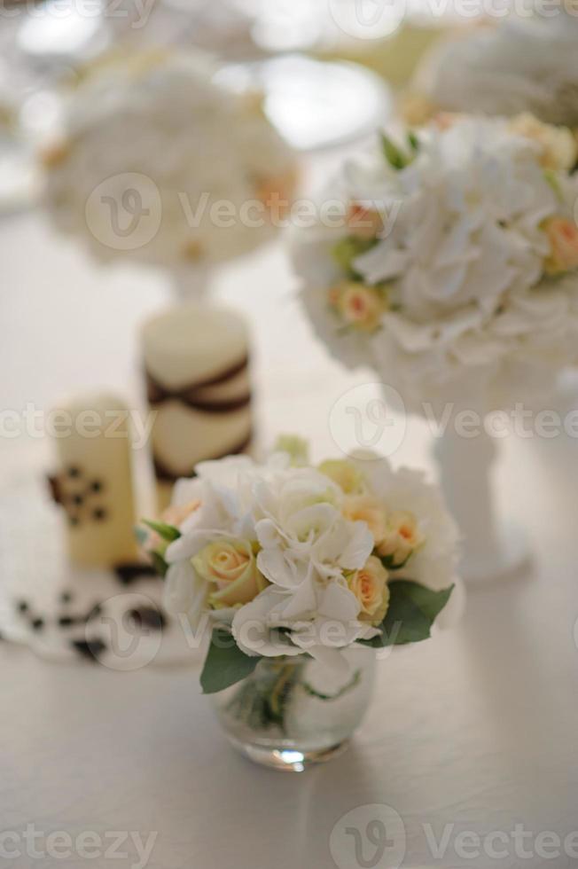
Which is farther out, the small round glass vase at [298, 709] or the white pedestal vase at [478, 506]?
[A] the small round glass vase
[B] the white pedestal vase

B

In this image, is the flower arrangement in vase at [303, 588] over 0.6 m away from the camera?
[A] No
[B] Yes

B

Give me the depth of the surface at [130, 224].
[A] 1.316 m
[B] 1.946 m

A

The white candle with brown ribbon at [197, 388] closer than 0.9 m to the lens?
[A] No
[B] Yes

A

Which is nearer in depth, the surface at [222, 627] or the surface at [129, 649]?
[A] the surface at [222, 627]
[B] the surface at [129, 649]

A

What's the distance from my viewpoint to the surface at [52, 679]?
[A] 1.078 m
[B] 0.541 m

A

In the actual world, the small round glass vase at [298, 709] is how far from the flower arrangement in vase at [303, 588]?
[A] 0.187 m
[B] 0.105 m

B

